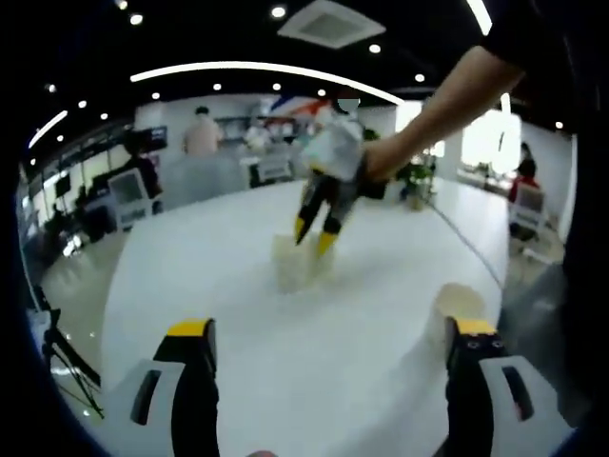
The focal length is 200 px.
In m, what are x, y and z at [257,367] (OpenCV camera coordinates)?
(-0.092, 0.182, 0.221)

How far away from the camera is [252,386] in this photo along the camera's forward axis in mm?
194

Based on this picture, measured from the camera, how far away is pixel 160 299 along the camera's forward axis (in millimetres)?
304

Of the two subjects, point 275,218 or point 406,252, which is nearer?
point 406,252

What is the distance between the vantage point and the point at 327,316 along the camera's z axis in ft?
1.034

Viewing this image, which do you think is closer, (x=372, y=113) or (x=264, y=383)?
(x=264, y=383)

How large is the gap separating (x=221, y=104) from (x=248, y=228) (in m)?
4.899

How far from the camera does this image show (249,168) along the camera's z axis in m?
2.706

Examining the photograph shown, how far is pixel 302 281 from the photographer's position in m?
0.373

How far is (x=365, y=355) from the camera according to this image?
245 mm

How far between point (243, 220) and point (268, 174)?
238.3 cm

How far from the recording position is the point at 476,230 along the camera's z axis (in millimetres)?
630

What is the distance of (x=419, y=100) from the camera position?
4.373 meters

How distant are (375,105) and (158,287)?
6.702 metres

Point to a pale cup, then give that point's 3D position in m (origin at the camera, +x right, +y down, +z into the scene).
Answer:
(295, 262), at (-0.050, 0.048, 0.338)

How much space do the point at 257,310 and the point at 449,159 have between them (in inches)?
226.57

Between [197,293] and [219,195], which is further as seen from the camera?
[219,195]

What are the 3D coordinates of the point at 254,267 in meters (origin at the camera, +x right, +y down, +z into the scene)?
(-0.159, 0.074, 0.435)
